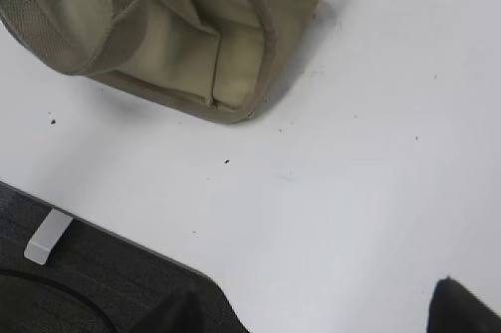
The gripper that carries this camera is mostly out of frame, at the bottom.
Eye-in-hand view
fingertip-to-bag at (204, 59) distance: 259 mm
